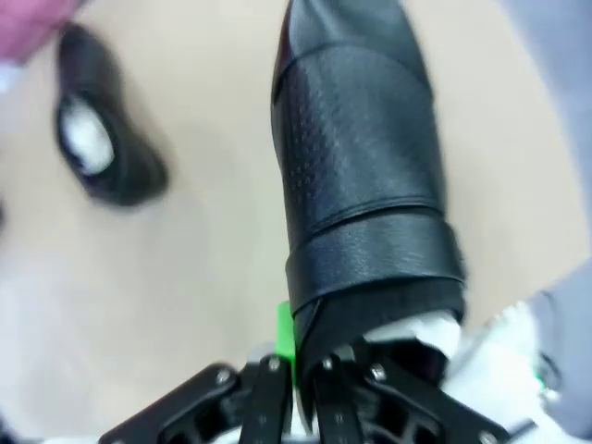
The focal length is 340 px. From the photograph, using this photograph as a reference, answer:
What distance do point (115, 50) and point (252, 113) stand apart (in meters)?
0.201

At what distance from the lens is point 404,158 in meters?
0.108

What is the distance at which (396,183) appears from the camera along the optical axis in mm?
104

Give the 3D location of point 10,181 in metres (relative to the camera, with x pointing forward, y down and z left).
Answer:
(0.372, -0.065, 0.436)

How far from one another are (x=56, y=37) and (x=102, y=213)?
0.880ft

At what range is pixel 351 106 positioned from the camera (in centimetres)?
11.2

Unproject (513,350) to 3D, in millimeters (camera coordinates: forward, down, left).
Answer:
(451, 209, -359)

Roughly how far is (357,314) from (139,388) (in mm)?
440

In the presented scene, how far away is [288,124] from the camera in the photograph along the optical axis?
0.123m

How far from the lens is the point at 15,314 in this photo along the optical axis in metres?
0.413

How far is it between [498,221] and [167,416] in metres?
0.353

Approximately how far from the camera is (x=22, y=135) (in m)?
0.358

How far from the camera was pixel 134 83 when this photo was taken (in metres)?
0.331

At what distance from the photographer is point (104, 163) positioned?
271 millimetres

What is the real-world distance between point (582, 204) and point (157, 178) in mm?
485

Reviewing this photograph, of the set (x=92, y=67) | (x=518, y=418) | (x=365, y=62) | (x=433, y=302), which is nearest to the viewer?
(x=433, y=302)

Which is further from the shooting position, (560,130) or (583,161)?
(583,161)

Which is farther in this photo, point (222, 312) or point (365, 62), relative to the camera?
point (222, 312)

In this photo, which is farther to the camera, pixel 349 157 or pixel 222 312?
pixel 222 312

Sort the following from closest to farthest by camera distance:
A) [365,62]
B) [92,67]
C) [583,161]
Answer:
[365,62]
[92,67]
[583,161]

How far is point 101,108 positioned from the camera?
0.846ft

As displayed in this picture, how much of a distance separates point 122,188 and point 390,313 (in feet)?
0.866

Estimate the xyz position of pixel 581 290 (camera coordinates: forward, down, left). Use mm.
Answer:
(446, 121, -516)
